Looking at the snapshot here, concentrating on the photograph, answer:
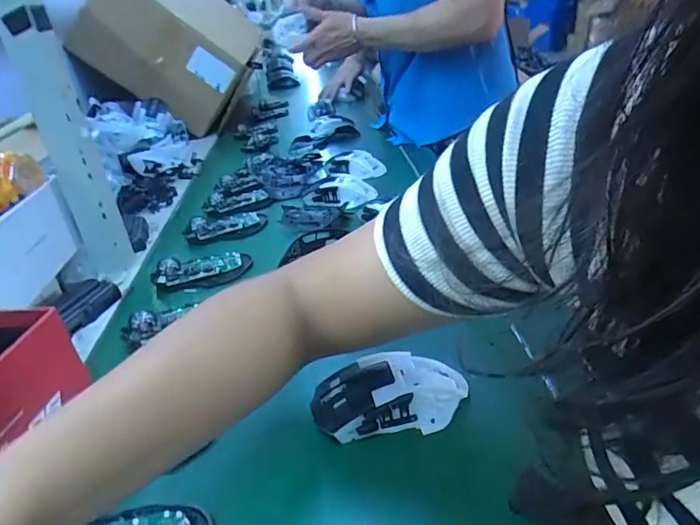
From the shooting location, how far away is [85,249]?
2.023 ft

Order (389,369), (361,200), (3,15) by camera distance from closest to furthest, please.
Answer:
(389,369) < (3,15) < (361,200)

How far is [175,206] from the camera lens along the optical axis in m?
0.828

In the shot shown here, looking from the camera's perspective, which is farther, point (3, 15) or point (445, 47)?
point (445, 47)

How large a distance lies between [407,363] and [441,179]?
16.5 centimetres

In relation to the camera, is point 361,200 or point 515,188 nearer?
point 515,188

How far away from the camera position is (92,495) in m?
0.220

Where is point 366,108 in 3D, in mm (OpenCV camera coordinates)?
(49, -447, 1461)

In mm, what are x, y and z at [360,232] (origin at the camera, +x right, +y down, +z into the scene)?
(7, -20, 338)

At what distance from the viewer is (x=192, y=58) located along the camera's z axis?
1.095 meters

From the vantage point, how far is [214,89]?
1.223m

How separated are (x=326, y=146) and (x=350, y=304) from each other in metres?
0.740

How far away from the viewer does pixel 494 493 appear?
1.034 feet

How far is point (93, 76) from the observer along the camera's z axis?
1136 millimetres

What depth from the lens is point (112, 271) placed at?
25.24 inches

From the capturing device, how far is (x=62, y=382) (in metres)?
0.406

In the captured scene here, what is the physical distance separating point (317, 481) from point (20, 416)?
22.2 cm

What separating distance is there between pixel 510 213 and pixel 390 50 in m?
0.748

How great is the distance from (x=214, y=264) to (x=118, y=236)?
0.131 metres

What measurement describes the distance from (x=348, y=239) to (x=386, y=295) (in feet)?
0.150

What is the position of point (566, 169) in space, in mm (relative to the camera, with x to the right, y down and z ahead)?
(93, -40, 217)

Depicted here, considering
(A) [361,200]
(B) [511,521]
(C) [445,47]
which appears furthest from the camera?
(C) [445,47]

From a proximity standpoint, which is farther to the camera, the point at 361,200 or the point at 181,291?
the point at 361,200
